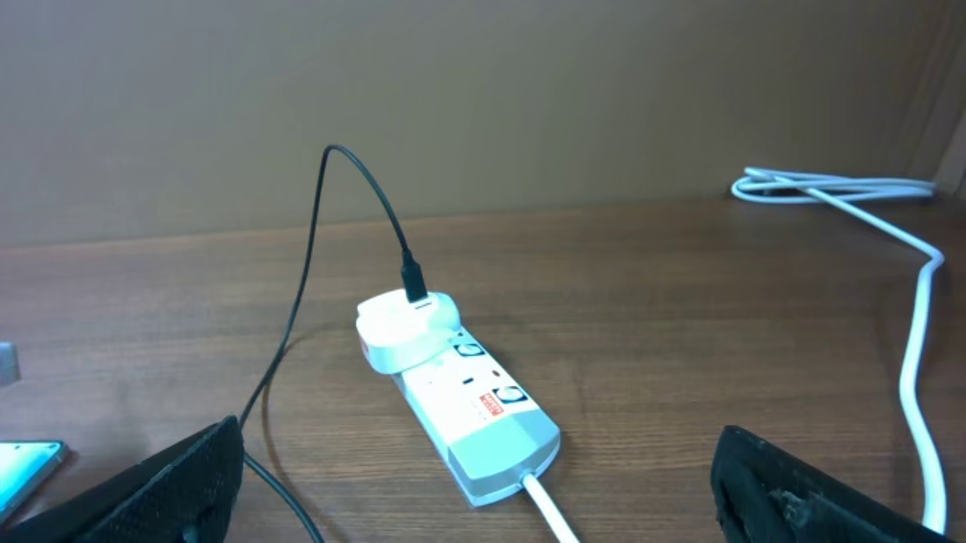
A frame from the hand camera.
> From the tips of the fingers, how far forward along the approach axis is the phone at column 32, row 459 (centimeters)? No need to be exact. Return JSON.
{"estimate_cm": 16}
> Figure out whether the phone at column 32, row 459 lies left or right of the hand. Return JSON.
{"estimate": "left"}
